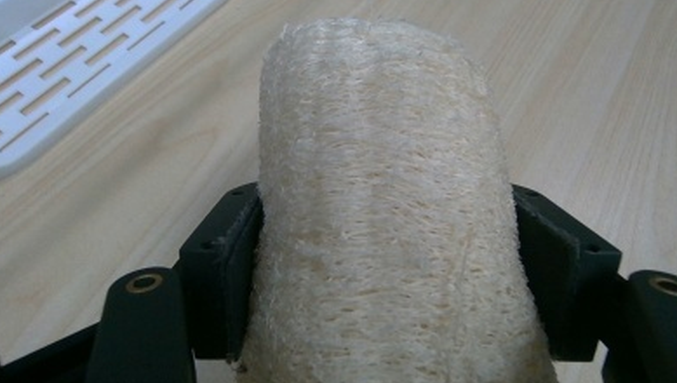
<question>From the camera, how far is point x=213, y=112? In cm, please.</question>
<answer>The camera is 15.7 cm from point x=213, y=112.</answer>
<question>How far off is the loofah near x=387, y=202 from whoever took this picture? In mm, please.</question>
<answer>55 mm from the camera.</answer>
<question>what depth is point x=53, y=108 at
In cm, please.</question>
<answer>It's about 15.5 cm away.</answer>
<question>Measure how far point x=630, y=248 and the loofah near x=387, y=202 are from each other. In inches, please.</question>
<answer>It's about 5.2 in.</answer>
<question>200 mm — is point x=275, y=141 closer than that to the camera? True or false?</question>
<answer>true</answer>
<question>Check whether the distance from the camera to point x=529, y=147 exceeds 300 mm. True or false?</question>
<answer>false</answer>
